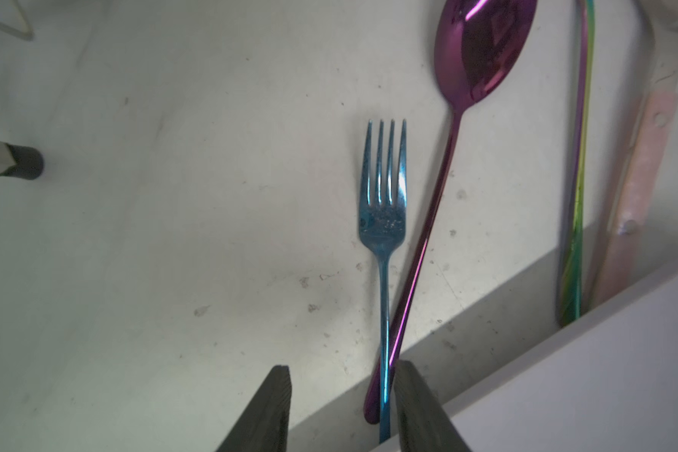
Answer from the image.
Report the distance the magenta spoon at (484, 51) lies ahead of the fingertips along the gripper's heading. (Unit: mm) 74
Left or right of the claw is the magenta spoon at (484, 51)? right
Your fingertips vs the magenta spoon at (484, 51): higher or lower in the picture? Lower.
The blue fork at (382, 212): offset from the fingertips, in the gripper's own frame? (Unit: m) 0.029 to the right, 0.037 up, 0.053 forward
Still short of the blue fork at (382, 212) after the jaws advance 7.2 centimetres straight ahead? No.
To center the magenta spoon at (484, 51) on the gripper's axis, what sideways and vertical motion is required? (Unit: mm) 73 to the right, 102 up
